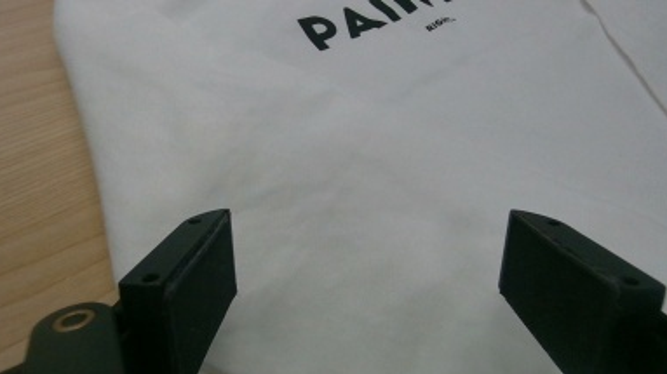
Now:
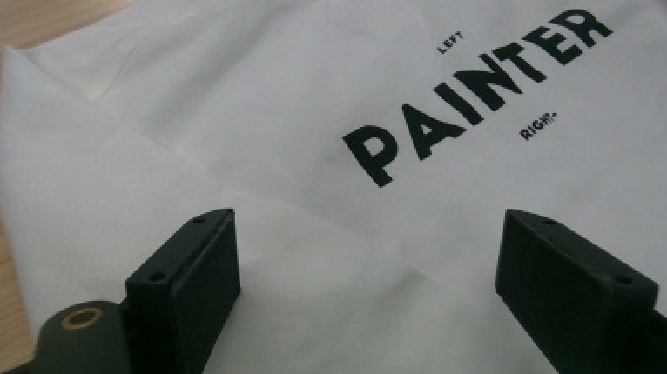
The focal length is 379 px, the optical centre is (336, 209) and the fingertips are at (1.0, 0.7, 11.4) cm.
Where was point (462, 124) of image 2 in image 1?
[385, 20]
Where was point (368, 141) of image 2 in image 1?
[315, 25]
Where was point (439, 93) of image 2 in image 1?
[371, 2]
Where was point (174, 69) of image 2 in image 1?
out of view
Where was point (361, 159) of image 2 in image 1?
[309, 34]
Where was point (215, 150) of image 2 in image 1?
[208, 26]
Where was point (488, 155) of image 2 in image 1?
[400, 38]
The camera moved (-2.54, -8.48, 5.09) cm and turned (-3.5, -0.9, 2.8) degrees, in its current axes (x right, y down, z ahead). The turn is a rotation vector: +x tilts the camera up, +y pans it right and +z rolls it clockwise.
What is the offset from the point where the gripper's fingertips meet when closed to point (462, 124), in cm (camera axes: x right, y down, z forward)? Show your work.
In image 1: (385, 20)
Lens distortion: small
Corrected for the turn = (385, 20) rotated by (3.5, 0.9, -2.8) degrees = (383, -13)
Disparity in y = -13 - 124 = -137 px
Pixels from centre = -13 - 209 = -222 px
Depth = (focal length × move down - pixels from centre × move ahead) / disparity = (379 × (-8.48) - (-222) × 5.09) / (-137) = (-3213.92 - (-1129.98)) / (-137) = -2083.94 / (-137) = 15.2 cm
Right of the camera = (x - centre x) × depth / focal length = (462 - 336) × 15.2 / 379 = 5.1 cm
Down from the camera = (y - centre y) × depth / focal length = (124 - 209) × 15.2 / 379 = -3.4 cm
From the fingertips = (right, down, depth) - fingertips = (5.1, -3.4, 15.2) - (1.0, 0.7, 11.4) = (4.1, -4.1, 3.8) cm
Between the fingers? no
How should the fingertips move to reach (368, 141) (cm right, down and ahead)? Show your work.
In image 1: (315, 25)
Lens distortion: small
Corrected for the turn = (315, 25) rotated by (3.5, 0.9, -2.8) degrees = (311, -3)
Disparity in y = -3 - 141 = -144 px
Pixels from centre = -3 - 209 = -212 px
Depth = (focal length × move down - pixels from centre × move ahead) / disparity = (379 × (-8.48) - (-212) × 5.09) / (-144) = (-3213.92 - (-1079.08)) / (-144) = -2134.84 / (-144) = 14.8 cm
Right of the camera = (x - centre x) × depth / focal length = (368 - 336) × 14.8 / 379 = 1.2 cm
Down from the camera = (y - centre y) × depth / focal length = (141 - 209) × 14.8 / 379 = -2.7 cm
From the fingertips = (right, down, depth) - fingertips = (1.2, -2.7, 14.8) - (1.0, 0.7, 11.4) = (0.2, -3.4, 3.4) cm
Between the fingers? no
